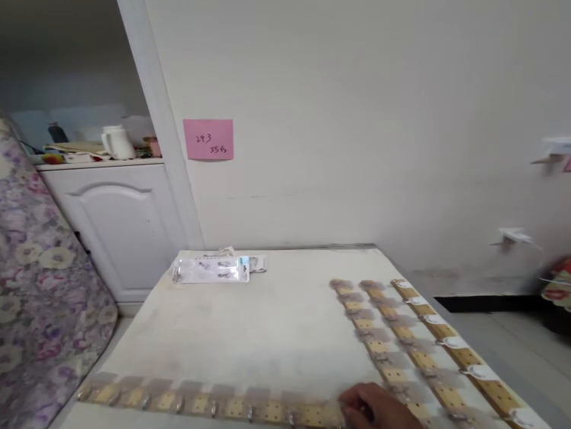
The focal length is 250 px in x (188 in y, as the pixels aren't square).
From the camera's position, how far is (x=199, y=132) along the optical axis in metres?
0.677

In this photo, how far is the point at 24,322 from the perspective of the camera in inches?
25.80

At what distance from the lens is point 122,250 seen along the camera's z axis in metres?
0.875

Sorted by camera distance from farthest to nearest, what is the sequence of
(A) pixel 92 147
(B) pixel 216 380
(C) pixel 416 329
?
(A) pixel 92 147
(C) pixel 416 329
(B) pixel 216 380

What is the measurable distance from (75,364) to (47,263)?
50.2 centimetres

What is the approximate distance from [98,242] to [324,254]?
0.837 meters

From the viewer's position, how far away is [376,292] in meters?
0.636

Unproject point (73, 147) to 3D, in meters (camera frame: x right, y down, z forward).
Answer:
(-0.674, -0.281, 0.710)

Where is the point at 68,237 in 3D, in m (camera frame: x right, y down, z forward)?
(-0.746, 0.102, 0.752)

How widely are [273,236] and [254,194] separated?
21.7 cm

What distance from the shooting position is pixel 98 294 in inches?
34.97

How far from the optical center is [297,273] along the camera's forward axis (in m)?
0.719

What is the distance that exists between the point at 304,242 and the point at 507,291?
959mm

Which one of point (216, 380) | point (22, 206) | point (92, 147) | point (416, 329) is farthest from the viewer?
point (92, 147)

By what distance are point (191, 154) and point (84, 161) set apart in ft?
1.215

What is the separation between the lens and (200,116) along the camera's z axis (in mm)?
661

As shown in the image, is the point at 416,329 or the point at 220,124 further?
the point at 220,124

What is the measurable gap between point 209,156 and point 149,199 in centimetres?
27.7

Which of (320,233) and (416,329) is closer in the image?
(416,329)

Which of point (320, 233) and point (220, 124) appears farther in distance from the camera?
point (320, 233)

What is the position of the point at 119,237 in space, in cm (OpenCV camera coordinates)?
(-61.6, 11.2, 84.0)

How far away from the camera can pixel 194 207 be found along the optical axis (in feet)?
2.594

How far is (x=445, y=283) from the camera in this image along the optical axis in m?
1.116
